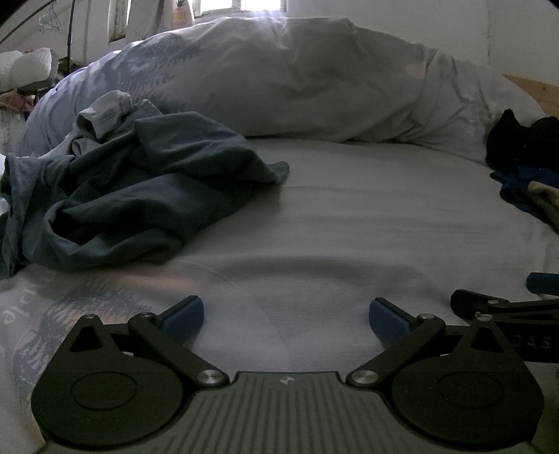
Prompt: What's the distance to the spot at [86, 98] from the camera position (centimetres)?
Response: 42.6 cm

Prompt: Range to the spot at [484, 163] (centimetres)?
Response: 52.7 cm

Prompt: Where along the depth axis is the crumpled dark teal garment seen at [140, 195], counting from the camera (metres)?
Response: 0.196 m

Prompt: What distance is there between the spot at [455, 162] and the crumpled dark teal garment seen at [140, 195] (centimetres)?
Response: 59.1 cm

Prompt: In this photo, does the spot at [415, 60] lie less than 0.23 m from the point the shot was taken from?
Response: No

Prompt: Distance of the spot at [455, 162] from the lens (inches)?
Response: 18.9 in

